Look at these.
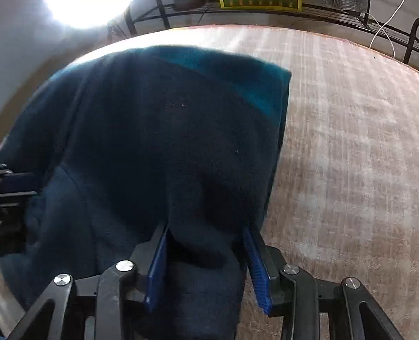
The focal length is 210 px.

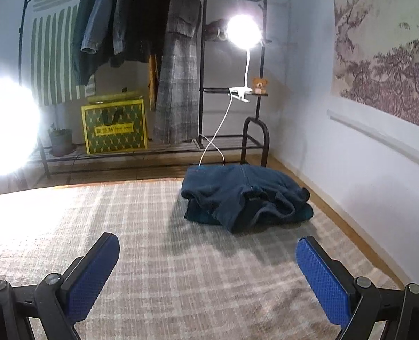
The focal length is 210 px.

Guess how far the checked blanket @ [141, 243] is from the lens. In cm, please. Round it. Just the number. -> 39
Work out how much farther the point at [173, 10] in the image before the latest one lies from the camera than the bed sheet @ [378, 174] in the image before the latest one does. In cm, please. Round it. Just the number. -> 73
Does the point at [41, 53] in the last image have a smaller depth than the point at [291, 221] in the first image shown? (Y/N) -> N
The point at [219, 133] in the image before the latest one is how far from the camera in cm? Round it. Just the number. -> 12
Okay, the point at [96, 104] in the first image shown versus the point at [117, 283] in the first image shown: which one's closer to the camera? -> point at [117, 283] in the first image shown
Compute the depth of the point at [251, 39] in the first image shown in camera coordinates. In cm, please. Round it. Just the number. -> 31
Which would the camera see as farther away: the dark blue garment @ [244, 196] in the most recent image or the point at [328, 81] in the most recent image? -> point at [328, 81] in the most recent image
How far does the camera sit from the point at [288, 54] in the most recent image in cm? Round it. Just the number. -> 140
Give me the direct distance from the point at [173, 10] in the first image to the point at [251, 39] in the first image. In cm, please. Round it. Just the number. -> 89
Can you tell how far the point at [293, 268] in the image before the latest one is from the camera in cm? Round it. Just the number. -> 8
